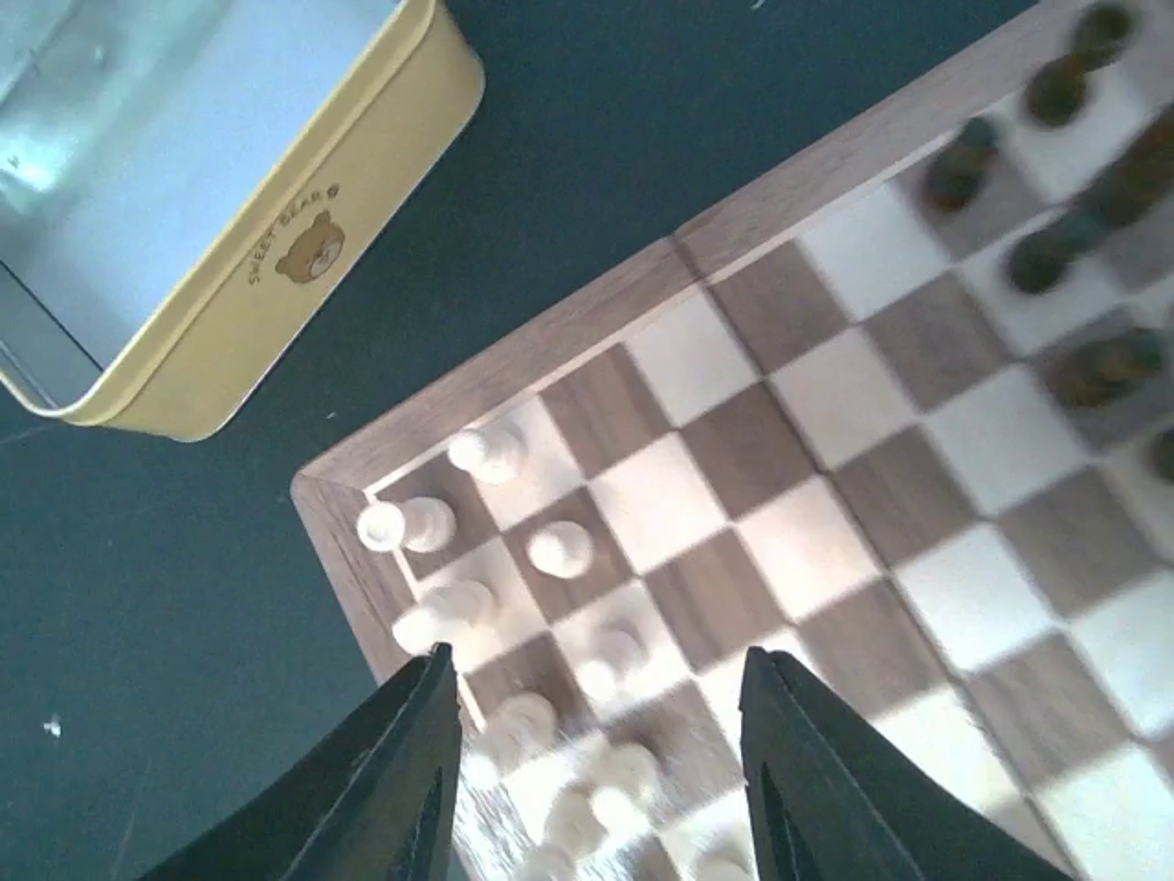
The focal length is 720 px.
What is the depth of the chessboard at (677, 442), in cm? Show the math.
Actual span ≈ 22.3 cm
Edge pixels: (345, 442), (1154, 442)
Span in the image = 1154 − 345 = 809 px
Depth = focal length × actual span ÷ span in the image = 720 × 22.3 ÷ 809 = 19.8 cm
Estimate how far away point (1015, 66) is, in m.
0.196
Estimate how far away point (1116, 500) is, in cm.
17.8
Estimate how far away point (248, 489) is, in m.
0.260
